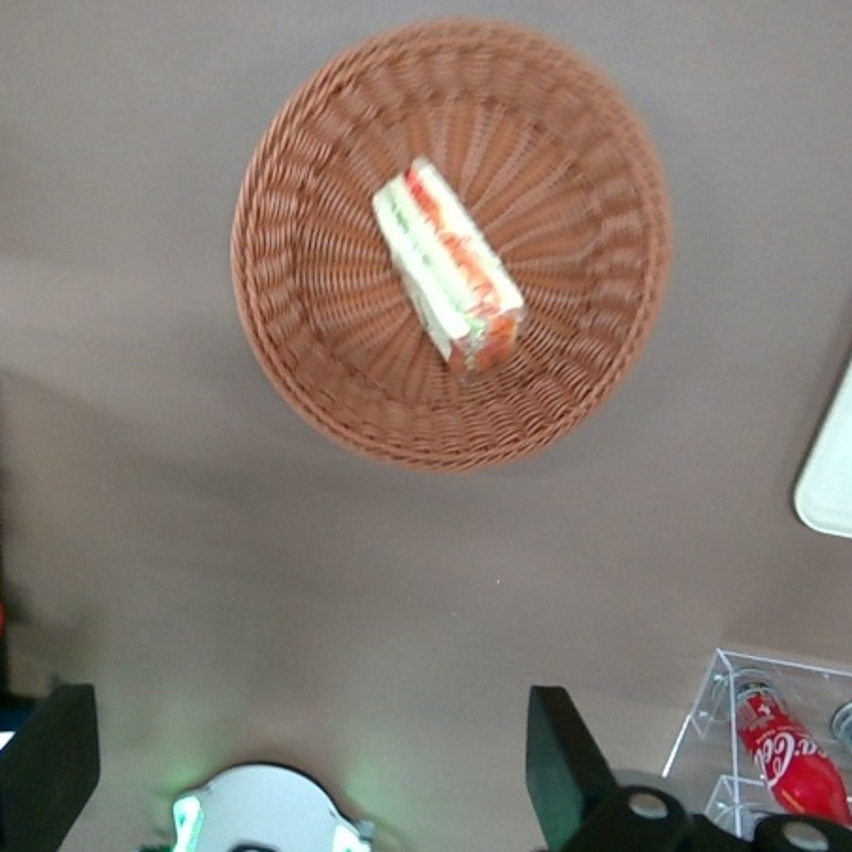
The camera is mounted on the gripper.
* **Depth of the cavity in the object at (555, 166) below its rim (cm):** 4.9
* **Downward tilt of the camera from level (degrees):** 72
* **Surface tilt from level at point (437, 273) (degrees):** 50
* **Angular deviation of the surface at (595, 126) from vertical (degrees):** 35
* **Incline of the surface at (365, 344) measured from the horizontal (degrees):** 3
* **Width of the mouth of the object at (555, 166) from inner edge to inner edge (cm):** 27.5
